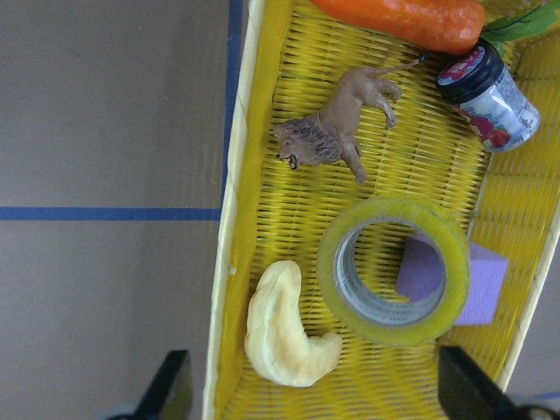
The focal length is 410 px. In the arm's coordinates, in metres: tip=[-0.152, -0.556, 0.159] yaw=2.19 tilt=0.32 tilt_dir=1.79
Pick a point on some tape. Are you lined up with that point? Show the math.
Tape: pixel (381, 321)
Going straight down, the gripper lands at: (246, 257)
Error right in the image ≈ 0.089 m
Error up in the image ≈ -0.050 m
Image right, in the arm's axes = (cos(yaw), sin(yaw)) = (cos(2.19), sin(2.19)) = (-0.580, 0.814)
Image up, in the arm's axes = (-sin(yaw), cos(yaw)) = (-0.814, -0.580)
Move = error right · image right + error up · image up = 0.089 · (-0.580, 0.814) + (-0.050) · (-0.814, -0.580) = (-0.011, 0.101) m
Goal = tip + move = (-0.152, -0.556) + (-0.011, 0.101) = (-0.163, -0.455) m
Distance to move = √((-0.011)² + 0.101²) = 0.102 m
Lined up (within 0.02 m)? 0.102 ≥ 0.02, so no
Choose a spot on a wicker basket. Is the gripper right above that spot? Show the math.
Wicker basket: pixel (502, 196)
Going straight down, the gripper lands at: (246, 257)
Error right in the image ≈ 0.225 m
Error up in the image ≈ 0.023 m
Image right, in the arm's axes = (cos(yaw), sin(yaw)) = (cos(2.19), sin(2.19)) = (-0.580, 0.814)
Image up, in the arm's axes = (-sin(yaw), cos(yaw)) = (-0.814, -0.580)
Move = error right · image right + error up · image up = 0.225 · (-0.580, 0.814) + 0.023 · (-0.814, -0.580) = (-0.149, 0.170) m
Goal = tip + move = (-0.152, -0.556) + (-0.149, 0.170) = (-0.301, -0.386) m
Distance to move = √((-0.149)² + 0.170²) = 0.226 m
Lined up (within 0.02 m)? 0.226 ≥ 0.02, so no
